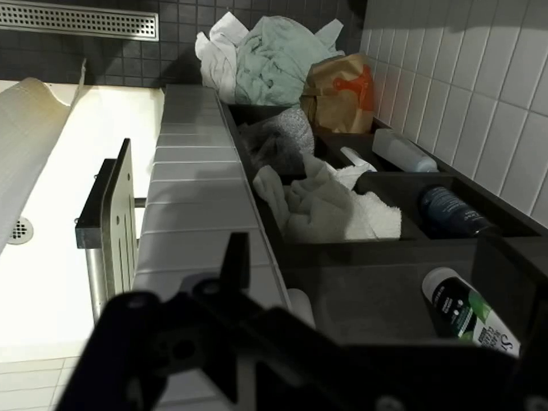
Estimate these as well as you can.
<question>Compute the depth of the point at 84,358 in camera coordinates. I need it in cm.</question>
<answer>Roughly 8.9 centimeters.</answer>
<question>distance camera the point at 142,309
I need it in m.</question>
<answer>Depth: 0.105 meters.</answer>
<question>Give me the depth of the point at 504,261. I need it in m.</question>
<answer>Depth: 0.138 meters.</answer>
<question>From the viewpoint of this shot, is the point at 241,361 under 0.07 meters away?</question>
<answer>no</answer>
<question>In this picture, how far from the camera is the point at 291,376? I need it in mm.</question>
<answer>About 81 millimeters.</answer>
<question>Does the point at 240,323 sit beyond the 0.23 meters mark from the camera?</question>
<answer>no</answer>
